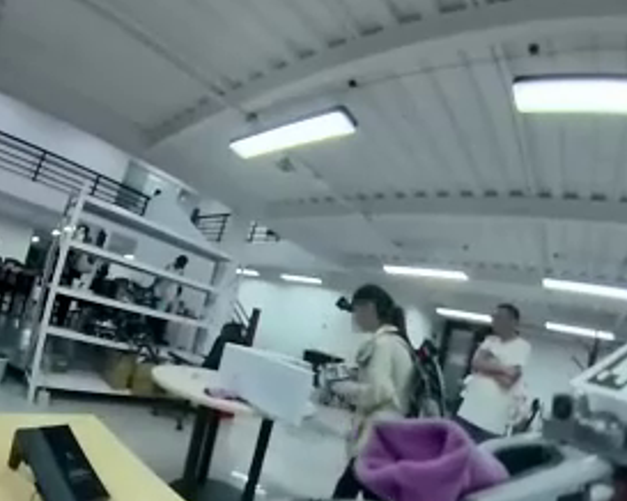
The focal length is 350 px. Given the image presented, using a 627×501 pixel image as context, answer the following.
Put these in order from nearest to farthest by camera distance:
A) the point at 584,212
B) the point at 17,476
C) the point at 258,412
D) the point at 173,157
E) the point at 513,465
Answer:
the point at 513,465 < the point at 17,476 < the point at 258,412 < the point at 584,212 < the point at 173,157

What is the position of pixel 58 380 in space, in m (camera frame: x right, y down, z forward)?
(-2.367, 1.090, 2.592)

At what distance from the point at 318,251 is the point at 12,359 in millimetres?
4208

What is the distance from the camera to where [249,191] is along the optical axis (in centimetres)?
476.6

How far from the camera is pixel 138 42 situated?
2362mm

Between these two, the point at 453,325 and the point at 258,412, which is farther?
the point at 453,325

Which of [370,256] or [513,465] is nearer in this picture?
[513,465]

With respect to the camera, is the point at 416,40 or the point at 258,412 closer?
the point at 258,412

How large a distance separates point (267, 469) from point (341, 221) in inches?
128.42

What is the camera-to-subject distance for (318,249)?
17.792 ft

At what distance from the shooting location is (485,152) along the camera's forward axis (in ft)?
8.634

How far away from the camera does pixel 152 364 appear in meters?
3.131

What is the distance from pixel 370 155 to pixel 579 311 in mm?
3988

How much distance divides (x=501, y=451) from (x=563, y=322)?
18.461 ft

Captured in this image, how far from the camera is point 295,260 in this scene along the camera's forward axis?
18.201ft

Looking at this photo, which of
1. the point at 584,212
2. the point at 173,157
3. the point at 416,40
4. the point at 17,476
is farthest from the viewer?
the point at 173,157

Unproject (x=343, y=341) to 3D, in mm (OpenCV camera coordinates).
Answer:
(486, 1437, 5385)

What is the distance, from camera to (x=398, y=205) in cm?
375.6

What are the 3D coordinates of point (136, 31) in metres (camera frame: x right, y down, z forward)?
(-1.212, -1.608, 2.209)

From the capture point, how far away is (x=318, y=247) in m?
5.446

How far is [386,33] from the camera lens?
1.859 meters

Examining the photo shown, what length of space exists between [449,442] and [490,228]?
4.076 m

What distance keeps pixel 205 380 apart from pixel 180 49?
2.337 metres
